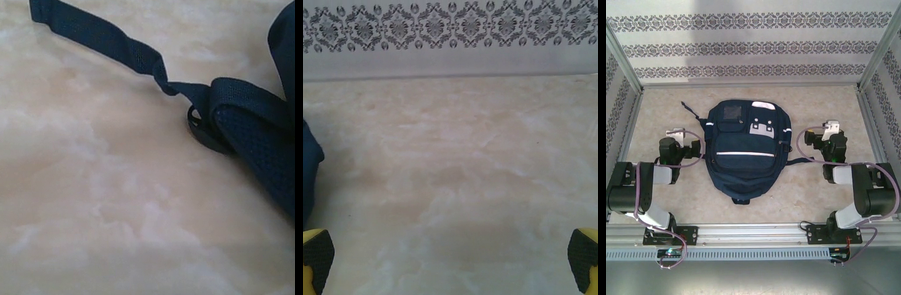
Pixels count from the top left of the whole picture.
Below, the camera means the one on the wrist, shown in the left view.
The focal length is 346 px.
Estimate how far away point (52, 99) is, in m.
0.221
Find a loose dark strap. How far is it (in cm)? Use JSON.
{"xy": [104, 40], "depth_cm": 23.7}
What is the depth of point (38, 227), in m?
0.167
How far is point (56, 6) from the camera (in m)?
0.249
